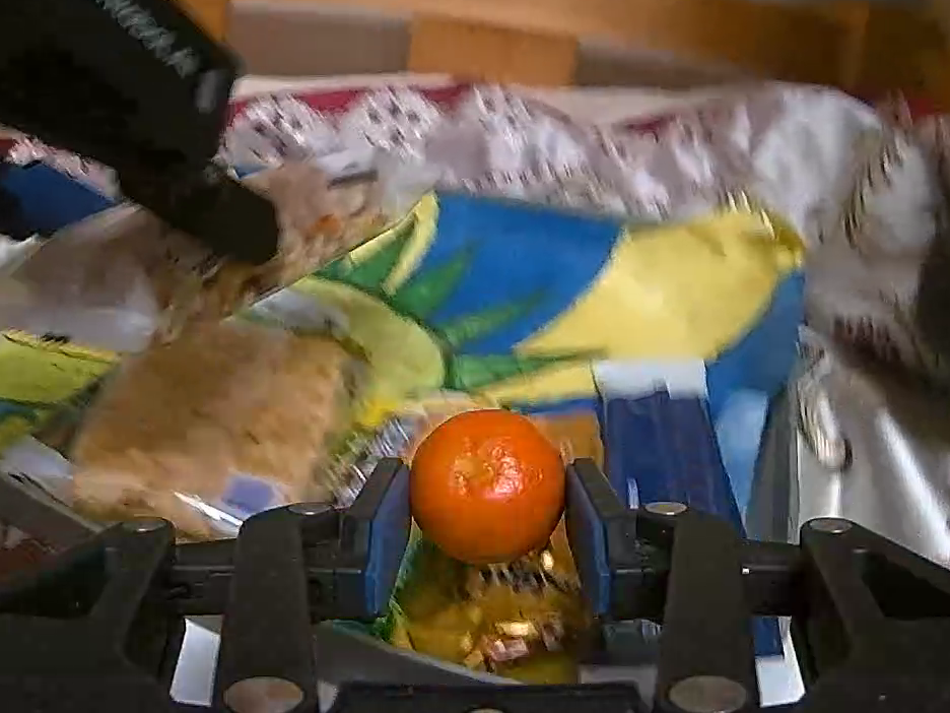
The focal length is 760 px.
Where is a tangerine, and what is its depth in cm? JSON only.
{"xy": [487, 476], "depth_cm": 13.6}
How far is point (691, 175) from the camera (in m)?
0.44
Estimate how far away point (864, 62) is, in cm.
50.4
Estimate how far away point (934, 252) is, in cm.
22.2
